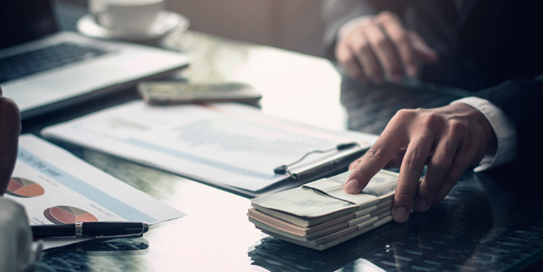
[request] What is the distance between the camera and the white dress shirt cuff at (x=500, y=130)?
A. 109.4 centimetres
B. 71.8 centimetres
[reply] B.
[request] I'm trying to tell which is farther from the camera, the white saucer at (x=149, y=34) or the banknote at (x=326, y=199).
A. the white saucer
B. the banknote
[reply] A.
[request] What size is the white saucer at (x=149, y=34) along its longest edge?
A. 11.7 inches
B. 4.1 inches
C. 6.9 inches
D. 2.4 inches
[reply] C.
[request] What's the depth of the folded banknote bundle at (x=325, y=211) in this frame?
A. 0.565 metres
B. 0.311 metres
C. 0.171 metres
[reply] A.
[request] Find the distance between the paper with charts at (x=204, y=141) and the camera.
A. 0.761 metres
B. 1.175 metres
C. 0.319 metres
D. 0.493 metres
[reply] A.
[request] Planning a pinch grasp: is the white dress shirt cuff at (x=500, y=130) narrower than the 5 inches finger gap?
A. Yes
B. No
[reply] A.
